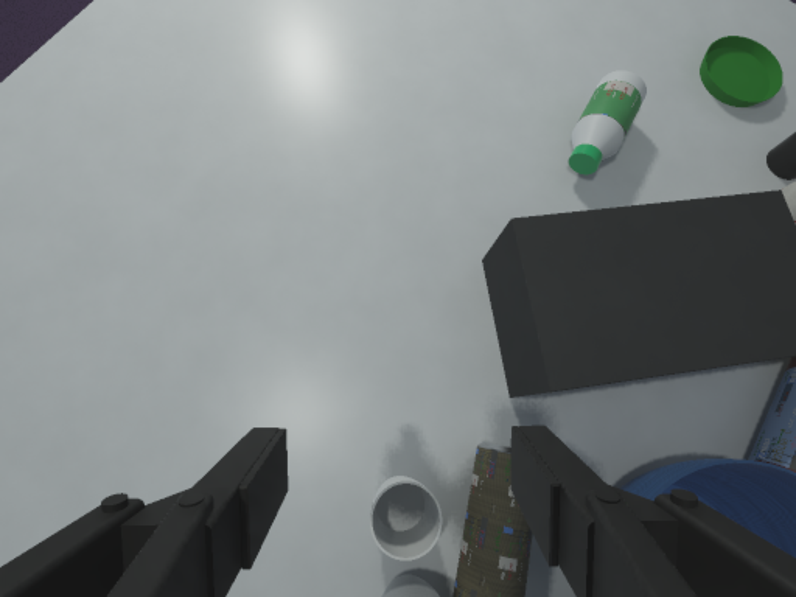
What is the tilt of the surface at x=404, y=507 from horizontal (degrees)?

~0 deg.

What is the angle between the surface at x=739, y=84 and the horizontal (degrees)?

~0 deg.

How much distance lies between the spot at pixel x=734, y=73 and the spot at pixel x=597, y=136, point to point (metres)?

~0.241 meters.

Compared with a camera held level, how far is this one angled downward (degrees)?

~74 deg.

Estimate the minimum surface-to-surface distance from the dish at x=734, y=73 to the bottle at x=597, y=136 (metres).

~0.104 meters.

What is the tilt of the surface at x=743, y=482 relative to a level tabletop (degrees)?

~74 deg.

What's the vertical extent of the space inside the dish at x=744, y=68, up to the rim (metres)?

~0.012 meters.

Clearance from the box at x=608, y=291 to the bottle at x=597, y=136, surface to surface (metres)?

~0.073 meters.

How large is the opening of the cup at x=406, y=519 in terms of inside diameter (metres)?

~0.049 meters.

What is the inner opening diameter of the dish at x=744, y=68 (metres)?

~0.091 meters.

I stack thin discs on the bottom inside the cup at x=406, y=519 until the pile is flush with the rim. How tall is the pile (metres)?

~0.060 meters.

